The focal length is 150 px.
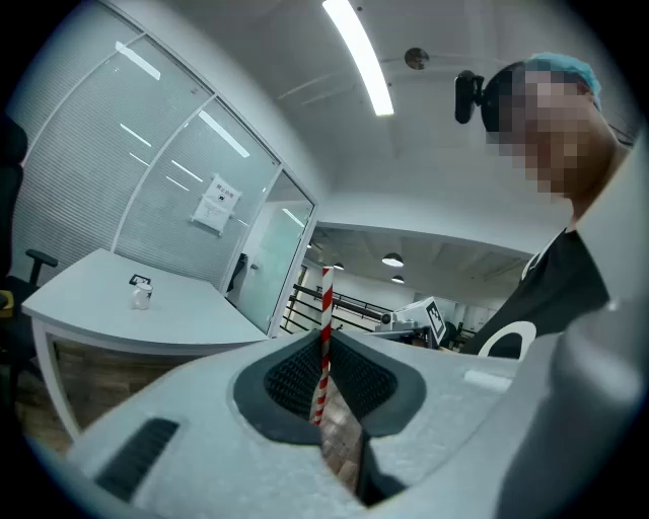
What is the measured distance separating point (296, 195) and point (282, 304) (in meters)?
1.705

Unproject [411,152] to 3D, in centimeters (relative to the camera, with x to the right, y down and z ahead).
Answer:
(153.0, -188.0, 220.5)

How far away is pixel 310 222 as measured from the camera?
2508mm

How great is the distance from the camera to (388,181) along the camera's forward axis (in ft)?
7.534

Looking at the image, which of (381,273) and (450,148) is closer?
(450,148)

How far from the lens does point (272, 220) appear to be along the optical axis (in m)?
1.973

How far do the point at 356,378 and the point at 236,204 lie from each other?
176.2 cm

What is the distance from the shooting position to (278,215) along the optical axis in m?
2.037

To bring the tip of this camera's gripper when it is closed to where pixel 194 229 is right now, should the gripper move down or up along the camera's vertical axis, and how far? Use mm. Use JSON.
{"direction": "up", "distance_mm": 307}

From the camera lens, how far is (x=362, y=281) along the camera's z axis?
6.573 m

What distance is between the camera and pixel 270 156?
5.254 feet

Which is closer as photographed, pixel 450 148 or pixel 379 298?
pixel 450 148

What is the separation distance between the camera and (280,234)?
214.4 centimetres

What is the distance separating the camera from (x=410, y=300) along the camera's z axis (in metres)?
5.753

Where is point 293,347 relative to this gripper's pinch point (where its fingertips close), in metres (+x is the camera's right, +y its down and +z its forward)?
(-0.027, -0.001, -0.029)

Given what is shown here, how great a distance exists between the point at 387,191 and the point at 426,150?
1109 millimetres

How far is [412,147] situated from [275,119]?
7.254 feet

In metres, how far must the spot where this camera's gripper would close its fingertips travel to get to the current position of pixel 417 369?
0.066

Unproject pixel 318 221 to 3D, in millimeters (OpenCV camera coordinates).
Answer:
(-115, -631, 2624)

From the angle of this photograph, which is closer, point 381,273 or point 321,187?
point 321,187

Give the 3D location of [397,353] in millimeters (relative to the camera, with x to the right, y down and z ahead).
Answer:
(38, 51, 69)

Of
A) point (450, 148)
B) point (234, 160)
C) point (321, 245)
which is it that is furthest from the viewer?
point (321, 245)

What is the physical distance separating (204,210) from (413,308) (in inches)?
64.48

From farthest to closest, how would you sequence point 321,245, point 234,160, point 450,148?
point 321,245 > point 450,148 > point 234,160

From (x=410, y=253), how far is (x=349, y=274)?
276.1 centimetres

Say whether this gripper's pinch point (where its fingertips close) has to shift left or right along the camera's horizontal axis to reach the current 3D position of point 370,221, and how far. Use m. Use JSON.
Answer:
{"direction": "right", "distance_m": 0.660}

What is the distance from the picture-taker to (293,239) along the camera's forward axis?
7.840 feet
